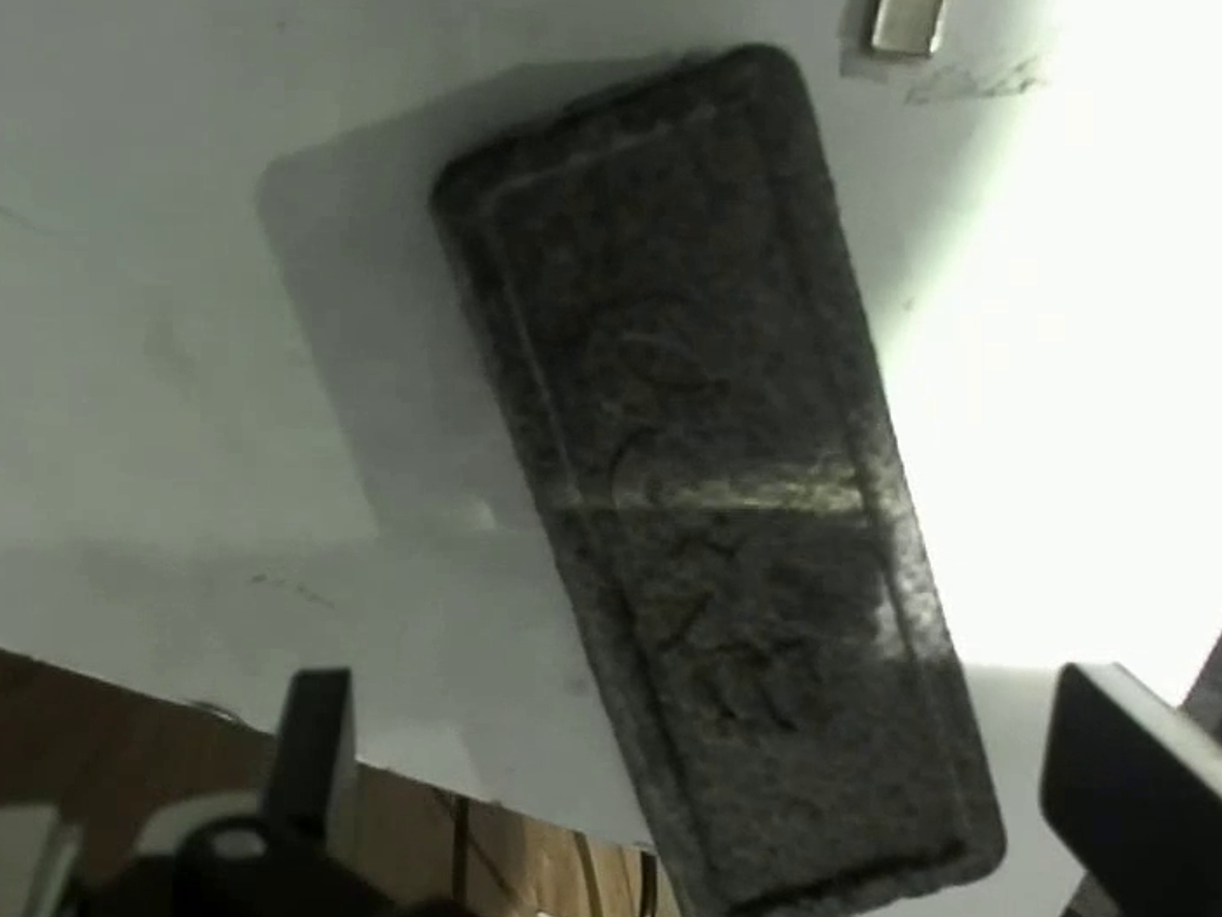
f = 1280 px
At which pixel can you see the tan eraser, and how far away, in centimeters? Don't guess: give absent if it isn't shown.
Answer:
absent
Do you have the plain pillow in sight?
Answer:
No.
